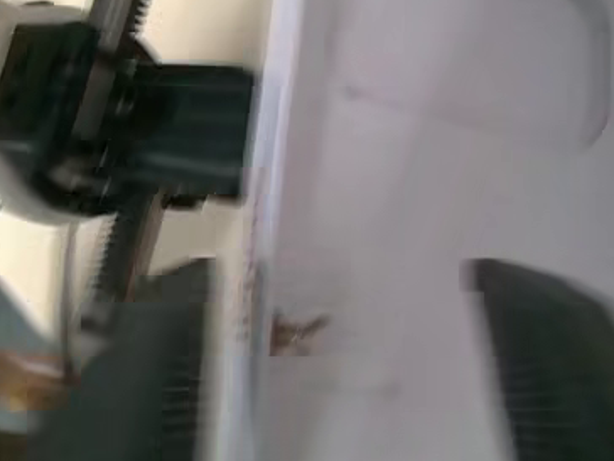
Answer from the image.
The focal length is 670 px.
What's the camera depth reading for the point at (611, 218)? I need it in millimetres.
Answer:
147 mm
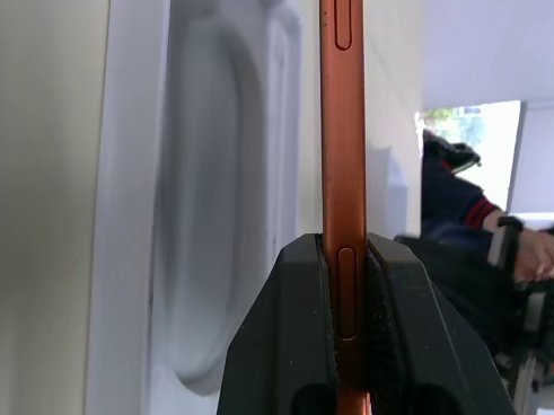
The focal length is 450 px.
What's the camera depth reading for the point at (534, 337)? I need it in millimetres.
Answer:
218 mm
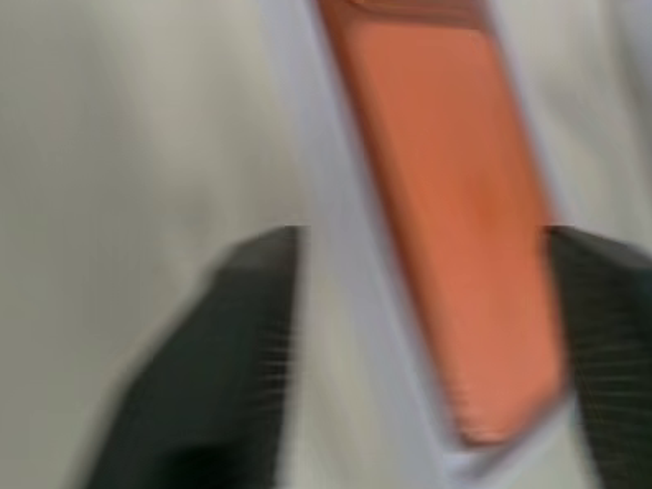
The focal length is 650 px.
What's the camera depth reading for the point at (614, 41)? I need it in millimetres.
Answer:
347 mm
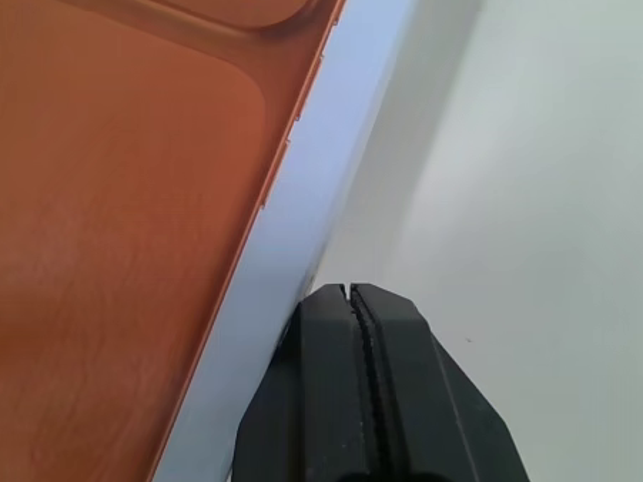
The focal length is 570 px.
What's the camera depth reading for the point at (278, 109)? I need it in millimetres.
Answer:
95 mm
